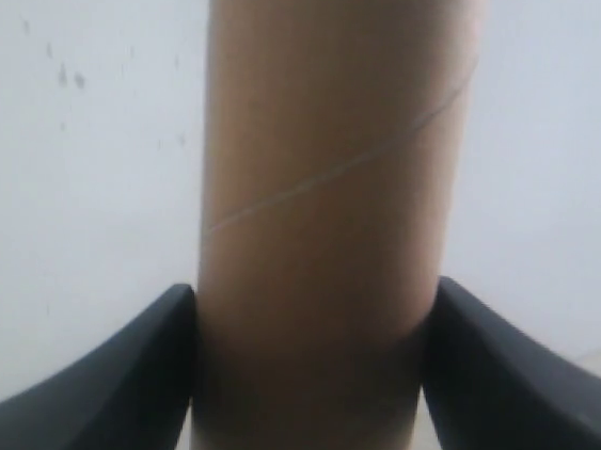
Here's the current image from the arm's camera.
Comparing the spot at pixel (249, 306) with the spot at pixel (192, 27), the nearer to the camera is the spot at pixel (249, 306).
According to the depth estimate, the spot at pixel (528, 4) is 44.2 centimetres from the camera.
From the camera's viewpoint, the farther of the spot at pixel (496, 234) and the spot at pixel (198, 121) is the spot at pixel (496, 234).
